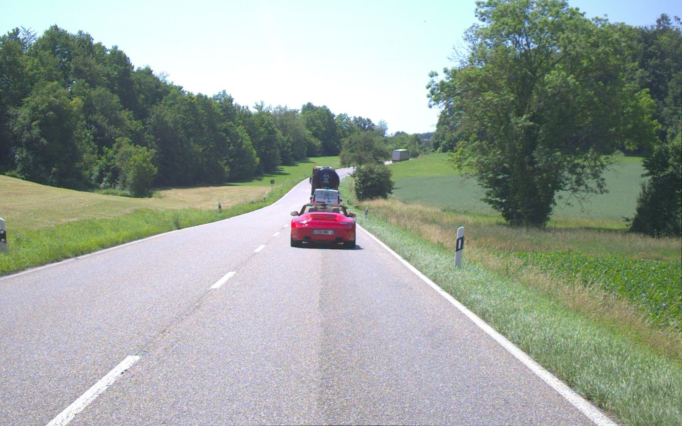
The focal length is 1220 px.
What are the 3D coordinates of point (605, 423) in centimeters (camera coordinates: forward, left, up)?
(828, -181, -145)

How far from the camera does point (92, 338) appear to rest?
1246 centimetres

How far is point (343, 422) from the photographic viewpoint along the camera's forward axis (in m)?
8.16

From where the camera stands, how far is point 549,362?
11.0 m

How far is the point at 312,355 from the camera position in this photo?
1153 centimetres

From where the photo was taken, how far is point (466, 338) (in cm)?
1315

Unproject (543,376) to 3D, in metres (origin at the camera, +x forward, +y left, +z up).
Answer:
(10.37, -1.75, -1.42)

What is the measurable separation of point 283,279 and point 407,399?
12.4m

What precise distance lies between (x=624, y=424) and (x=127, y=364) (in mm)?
4534

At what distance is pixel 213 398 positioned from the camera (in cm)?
905

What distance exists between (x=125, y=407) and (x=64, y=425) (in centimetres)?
74

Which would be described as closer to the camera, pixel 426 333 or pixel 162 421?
pixel 162 421

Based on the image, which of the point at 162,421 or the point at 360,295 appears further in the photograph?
the point at 360,295

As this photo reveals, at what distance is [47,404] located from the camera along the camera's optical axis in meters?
8.73

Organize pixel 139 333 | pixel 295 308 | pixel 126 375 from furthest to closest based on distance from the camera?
pixel 295 308 > pixel 139 333 > pixel 126 375

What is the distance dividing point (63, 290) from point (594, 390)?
1064cm

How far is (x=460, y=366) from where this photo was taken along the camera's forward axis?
1090 cm

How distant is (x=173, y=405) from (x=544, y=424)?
104 inches

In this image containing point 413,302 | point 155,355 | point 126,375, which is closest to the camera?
point 126,375

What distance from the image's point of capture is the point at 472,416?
8.44 m

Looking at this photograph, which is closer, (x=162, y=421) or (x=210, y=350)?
(x=162, y=421)

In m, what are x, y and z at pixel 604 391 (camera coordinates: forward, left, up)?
(9.17, -2.00, -1.36)

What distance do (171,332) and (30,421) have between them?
17.2 ft
